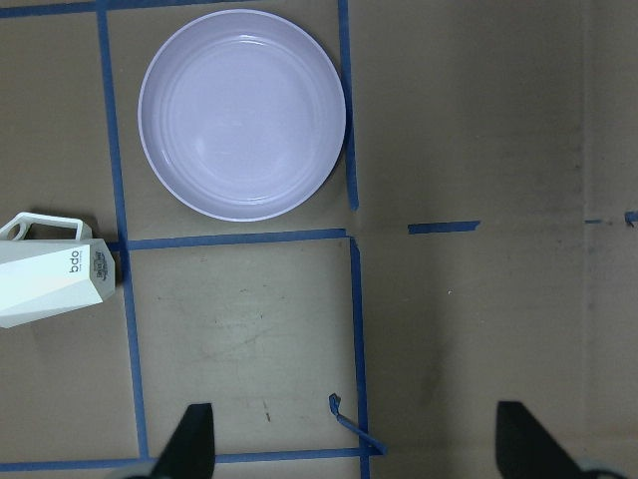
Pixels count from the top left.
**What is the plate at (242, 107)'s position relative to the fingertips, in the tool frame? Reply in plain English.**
About 92 mm left, 155 mm up and 312 mm forward.

